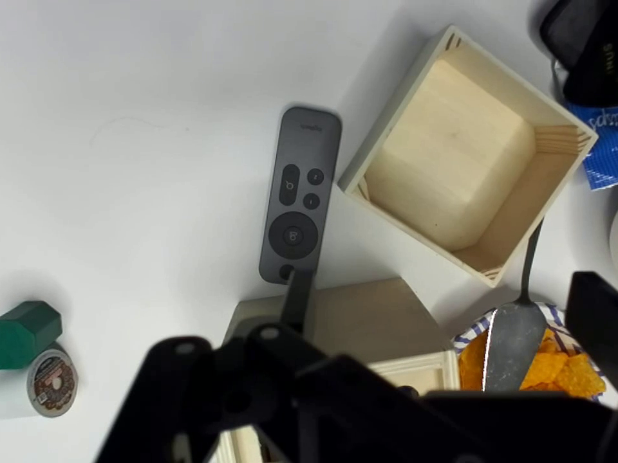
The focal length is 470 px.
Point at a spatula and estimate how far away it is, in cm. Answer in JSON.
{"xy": [514, 341], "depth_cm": 38.0}
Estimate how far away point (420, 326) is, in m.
0.298
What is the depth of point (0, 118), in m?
0.341
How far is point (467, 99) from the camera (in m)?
0.374
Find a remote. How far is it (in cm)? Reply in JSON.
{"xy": [302, 186], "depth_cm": 37.0}
